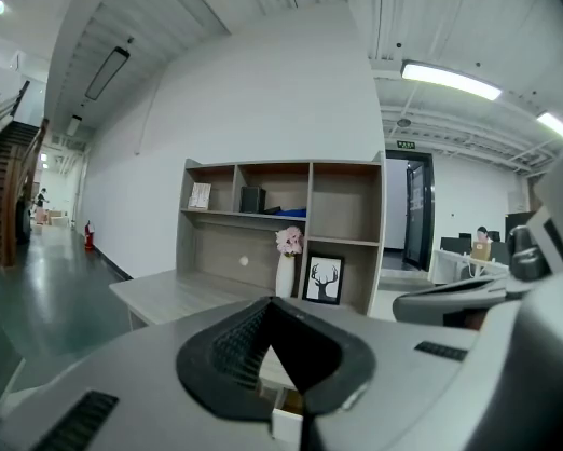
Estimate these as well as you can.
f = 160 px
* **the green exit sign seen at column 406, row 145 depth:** 219 centimetres
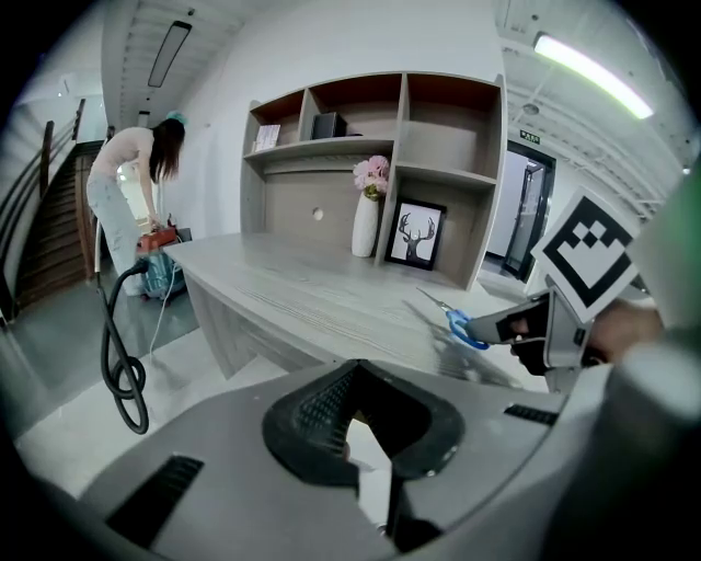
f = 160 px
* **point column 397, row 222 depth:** 49 centimetres
